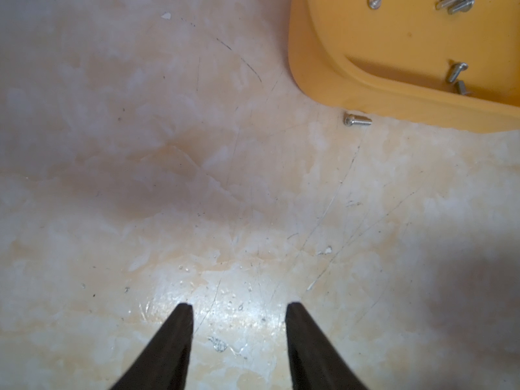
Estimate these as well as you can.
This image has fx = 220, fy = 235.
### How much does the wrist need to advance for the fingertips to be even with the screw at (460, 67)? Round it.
~16 centimetres

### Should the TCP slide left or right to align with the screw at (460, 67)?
Right

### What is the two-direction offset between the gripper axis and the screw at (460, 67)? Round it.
20 centimetres to the right / 9 centimetres up

